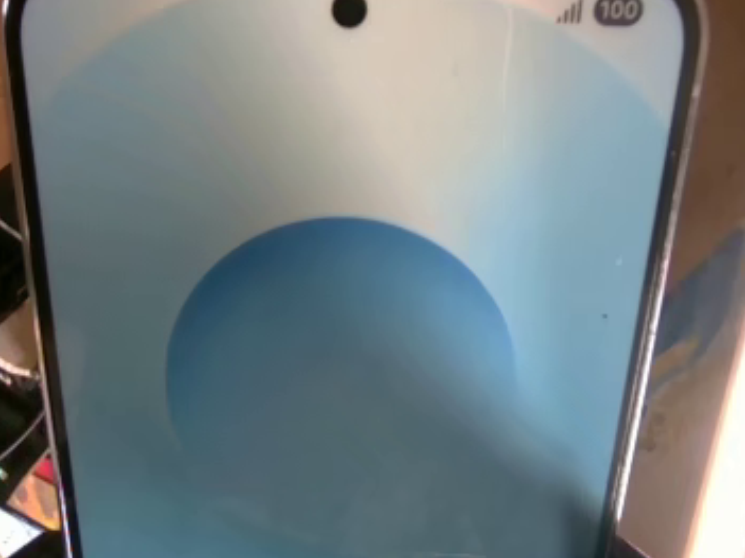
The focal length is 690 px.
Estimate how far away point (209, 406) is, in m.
0.08
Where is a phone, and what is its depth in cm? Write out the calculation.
Location: (349, 141)
Opposite edges: (39, 327), (650, 327)
Span in the image = 650 - 39 = 611 px
Real span ≈ 7.1 cm
Depth = focal length * real span / span in the image = 690 * 7.1 / 611 = 8.0 cm
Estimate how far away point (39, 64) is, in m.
0.07
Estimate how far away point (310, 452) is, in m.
0.09
